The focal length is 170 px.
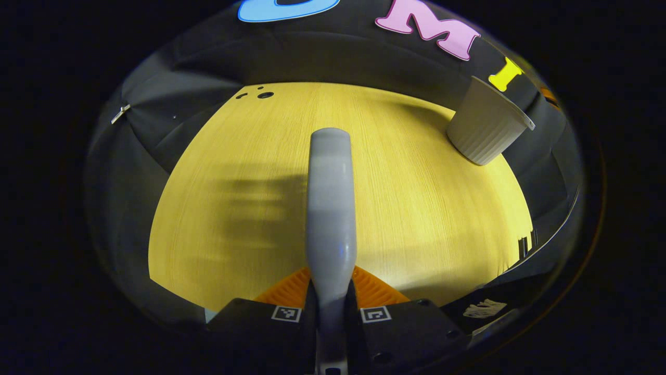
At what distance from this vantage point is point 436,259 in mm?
188

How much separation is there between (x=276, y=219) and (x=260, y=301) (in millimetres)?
139

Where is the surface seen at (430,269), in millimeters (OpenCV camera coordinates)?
(136, 125, 179)

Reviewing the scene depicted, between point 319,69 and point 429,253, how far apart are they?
1.960 ft

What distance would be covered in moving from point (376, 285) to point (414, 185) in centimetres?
20.9

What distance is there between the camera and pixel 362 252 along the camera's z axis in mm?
191

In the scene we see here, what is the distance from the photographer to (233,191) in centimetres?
22.1

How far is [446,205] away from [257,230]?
299mm

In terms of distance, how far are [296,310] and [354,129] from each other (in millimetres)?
337

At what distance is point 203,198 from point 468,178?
51.5 cm

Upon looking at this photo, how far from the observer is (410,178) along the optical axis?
26.2cm

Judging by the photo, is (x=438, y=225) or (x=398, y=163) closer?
(x=438, y=225)

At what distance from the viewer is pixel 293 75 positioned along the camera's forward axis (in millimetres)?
415

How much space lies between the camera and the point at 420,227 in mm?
215

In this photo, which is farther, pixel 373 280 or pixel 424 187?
pixel 424 187

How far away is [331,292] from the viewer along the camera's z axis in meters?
0.093

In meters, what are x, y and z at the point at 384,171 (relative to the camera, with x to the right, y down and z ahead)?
(0.087, -0.037, 0.266)

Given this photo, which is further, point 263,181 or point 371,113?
point 371,113

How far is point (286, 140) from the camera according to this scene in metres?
0.286

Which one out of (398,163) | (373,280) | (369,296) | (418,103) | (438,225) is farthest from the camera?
(418,103)

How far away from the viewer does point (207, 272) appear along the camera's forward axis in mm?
150

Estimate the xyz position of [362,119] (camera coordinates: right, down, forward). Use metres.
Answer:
(0.068, -0.185, 0.344)

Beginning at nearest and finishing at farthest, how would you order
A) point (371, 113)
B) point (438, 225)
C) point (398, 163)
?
point (438, 225)
point (398, 163)
point (371, 113)
